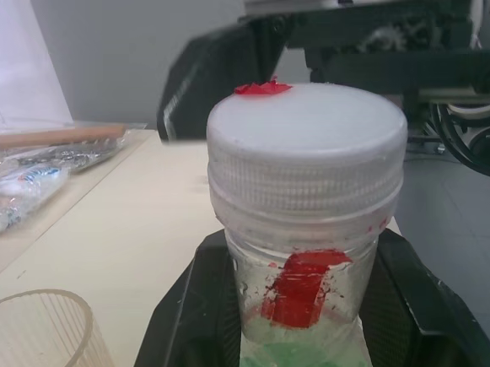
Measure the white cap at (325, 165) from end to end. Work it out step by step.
Physical size: about 3.4 cm
Endpoints: (208, 165), (401, 165)
Size in pixels = 401 - 208 = 193 px
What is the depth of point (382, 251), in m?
0.069
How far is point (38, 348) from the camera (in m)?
0.169
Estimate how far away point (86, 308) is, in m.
0.153
